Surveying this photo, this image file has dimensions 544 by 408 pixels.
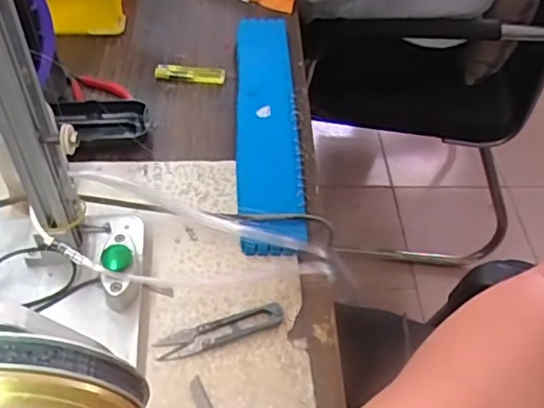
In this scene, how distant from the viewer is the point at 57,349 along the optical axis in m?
0.242

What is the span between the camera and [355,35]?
2.923 ft

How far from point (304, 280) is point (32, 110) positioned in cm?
25.3

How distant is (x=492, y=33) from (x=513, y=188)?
67.0cm

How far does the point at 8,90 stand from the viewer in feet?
1.141

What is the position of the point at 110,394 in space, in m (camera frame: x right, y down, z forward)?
(-0.069, 0.082, 0.250)

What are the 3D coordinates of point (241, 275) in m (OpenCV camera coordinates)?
(-0.026, 0.061, 0.501)

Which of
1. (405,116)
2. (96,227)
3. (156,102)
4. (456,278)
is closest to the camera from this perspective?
(96,227)

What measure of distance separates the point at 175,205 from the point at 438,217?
3.499 feet

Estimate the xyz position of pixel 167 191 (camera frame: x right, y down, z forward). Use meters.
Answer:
(-0.099, -0.012, 0.553)

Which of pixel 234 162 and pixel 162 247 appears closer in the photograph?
pixel 162 247

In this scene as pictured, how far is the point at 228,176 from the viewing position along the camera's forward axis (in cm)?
56.8

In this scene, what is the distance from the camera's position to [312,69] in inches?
35.92

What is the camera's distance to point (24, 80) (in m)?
0.355

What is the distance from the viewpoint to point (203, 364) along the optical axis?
0.447m

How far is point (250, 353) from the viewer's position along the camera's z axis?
0.458m

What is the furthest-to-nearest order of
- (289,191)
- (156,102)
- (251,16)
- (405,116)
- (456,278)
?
(456,278) > (405,116) > (251,16) > (156,102) > (289,191)

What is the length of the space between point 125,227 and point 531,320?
1.059ft

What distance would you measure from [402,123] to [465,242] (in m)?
0.551

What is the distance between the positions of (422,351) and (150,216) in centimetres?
27.8

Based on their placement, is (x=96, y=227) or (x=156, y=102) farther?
(x=156, y=102)

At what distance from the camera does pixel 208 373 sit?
1.457ft

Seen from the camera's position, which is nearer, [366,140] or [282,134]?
[282,134]
